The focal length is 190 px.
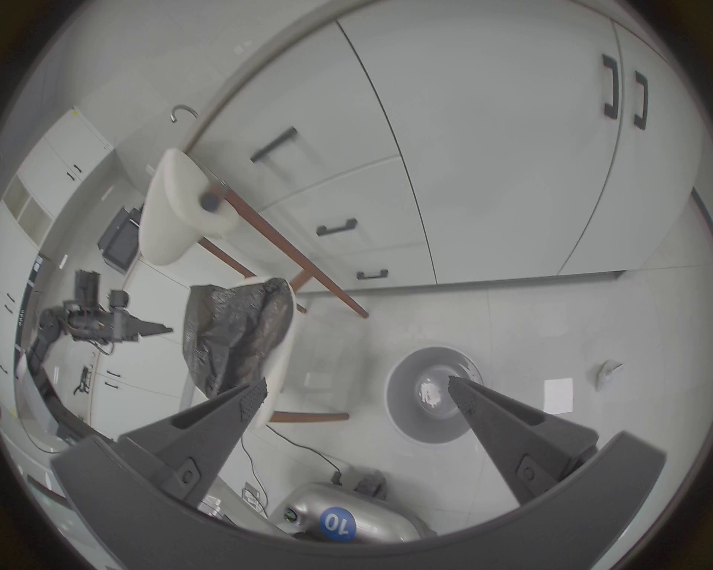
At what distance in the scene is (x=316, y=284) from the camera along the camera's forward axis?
0.758m

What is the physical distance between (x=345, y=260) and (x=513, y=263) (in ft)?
1.548

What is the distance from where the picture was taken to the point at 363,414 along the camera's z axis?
597 mm

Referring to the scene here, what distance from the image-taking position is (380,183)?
1.039 ft

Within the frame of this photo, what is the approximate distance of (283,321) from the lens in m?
0.372

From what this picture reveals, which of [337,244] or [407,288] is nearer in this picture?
[337,244]

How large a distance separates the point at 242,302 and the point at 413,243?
1.517ft

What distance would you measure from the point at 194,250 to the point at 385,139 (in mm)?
851

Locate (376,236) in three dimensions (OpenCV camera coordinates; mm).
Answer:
(50, -118, 448)

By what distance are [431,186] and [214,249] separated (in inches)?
24.13

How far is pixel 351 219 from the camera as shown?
1.337 feet

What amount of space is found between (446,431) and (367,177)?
0.553 m

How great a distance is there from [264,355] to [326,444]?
1.734 ft

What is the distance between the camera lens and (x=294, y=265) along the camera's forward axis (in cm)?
64.1

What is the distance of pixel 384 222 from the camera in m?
0.401

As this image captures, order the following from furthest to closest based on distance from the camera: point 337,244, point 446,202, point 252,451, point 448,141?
point 252,451
point 337,244
point 446,202
point 448,141

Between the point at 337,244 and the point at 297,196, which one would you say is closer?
the point at 297,196

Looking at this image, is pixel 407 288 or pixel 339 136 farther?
pixel 407 288

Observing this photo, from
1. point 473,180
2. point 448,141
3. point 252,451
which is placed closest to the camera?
point 448,141

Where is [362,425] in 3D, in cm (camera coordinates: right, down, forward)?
(2.6, 48.4, 57.7)

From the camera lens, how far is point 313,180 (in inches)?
13.12

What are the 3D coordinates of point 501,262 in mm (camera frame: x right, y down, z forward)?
(389, -61, 436)

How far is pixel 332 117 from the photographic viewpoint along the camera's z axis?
0.732 feet
